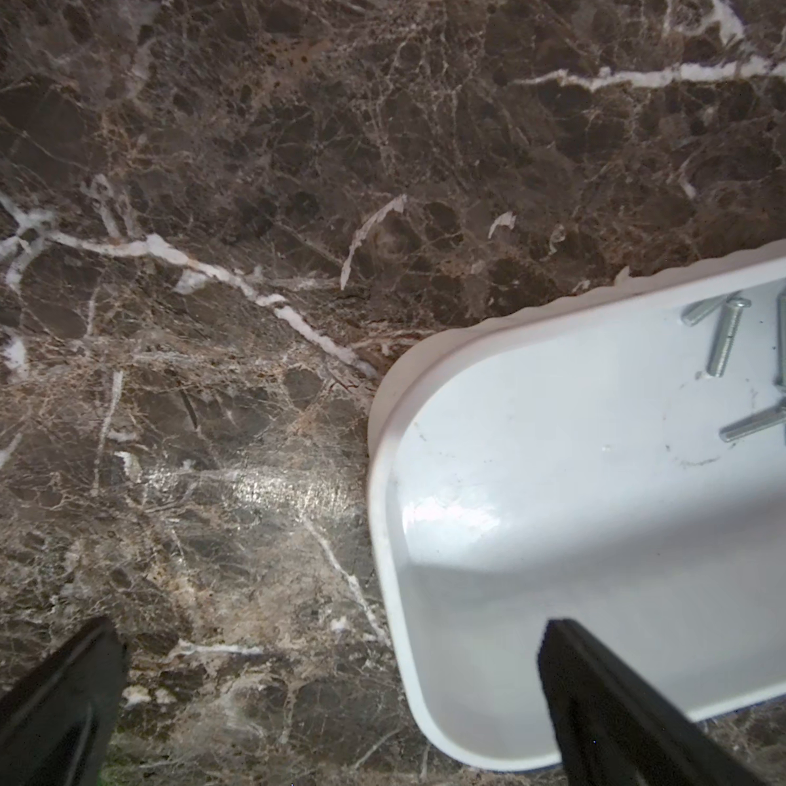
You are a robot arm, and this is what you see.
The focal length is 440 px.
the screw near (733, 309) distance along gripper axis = 13.0 cm
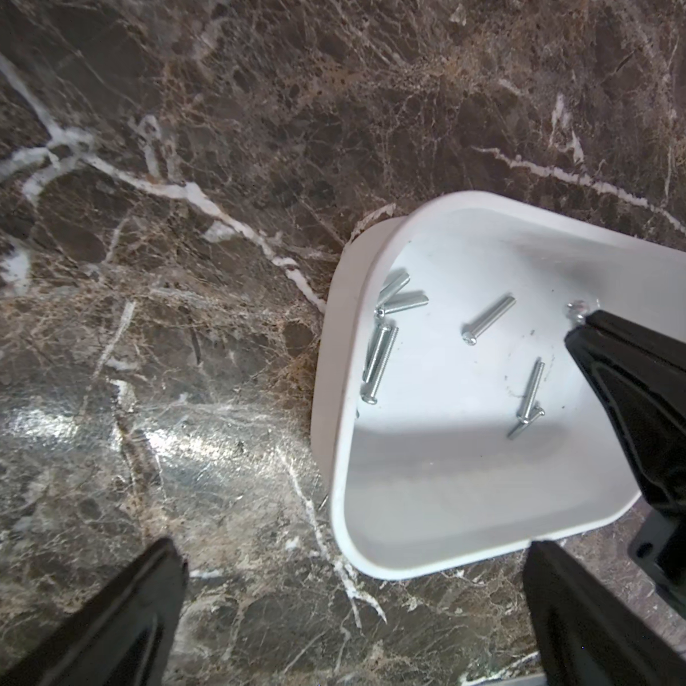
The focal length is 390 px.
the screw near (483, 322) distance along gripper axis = 16.2 cm
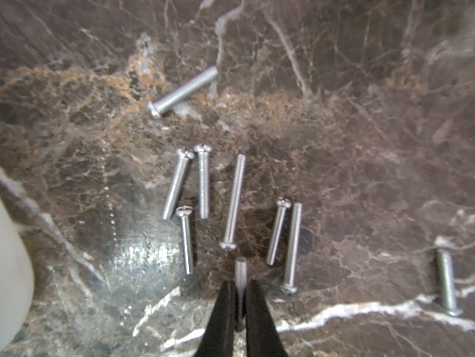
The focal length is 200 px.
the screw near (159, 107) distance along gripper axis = 2.8 cm
